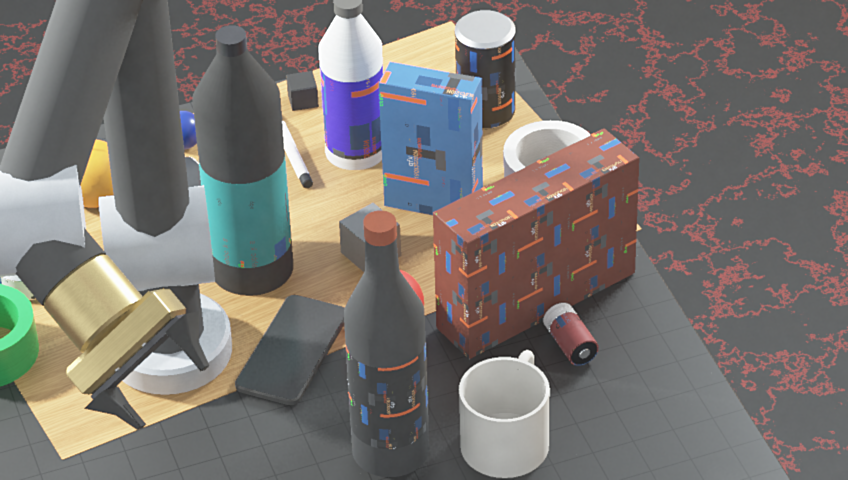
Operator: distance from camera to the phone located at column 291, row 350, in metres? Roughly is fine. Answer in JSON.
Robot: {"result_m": 2.8}
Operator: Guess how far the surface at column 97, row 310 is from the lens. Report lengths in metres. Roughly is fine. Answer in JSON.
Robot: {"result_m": 2.4}
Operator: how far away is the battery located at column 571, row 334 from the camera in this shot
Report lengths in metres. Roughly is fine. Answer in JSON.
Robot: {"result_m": 2.7}
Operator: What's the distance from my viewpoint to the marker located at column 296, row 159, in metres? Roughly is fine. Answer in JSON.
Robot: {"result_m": 3.0}
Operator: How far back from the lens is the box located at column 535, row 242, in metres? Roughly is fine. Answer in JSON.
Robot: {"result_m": 2.7}
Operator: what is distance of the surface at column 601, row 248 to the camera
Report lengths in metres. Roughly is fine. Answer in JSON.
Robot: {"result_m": 2.8}
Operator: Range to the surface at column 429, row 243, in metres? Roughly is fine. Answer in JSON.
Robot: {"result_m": 2.9}
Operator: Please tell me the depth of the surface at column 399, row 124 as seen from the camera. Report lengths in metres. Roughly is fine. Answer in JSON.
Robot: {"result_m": 2.9}
